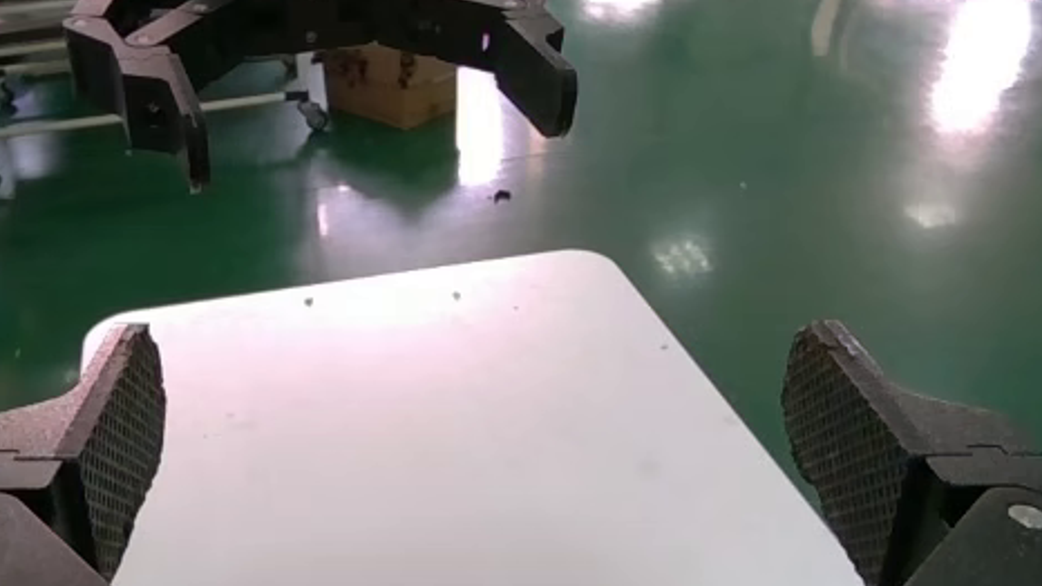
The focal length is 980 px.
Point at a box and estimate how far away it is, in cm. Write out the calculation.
Pixel: (396, 88)
Endpoints: (324, 72), (455, 102)
Size in pixels = sqrt((455 - 324)^2 + (102 - 72)^2) = 134 px
Actual size: about 43.9 cm
Depth = focal length * actual size / size in pixels = 980 * 43.9 / 134 = 321.1 cm
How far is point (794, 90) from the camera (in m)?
3.127
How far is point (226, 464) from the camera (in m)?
0.812
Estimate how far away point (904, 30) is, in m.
3.570
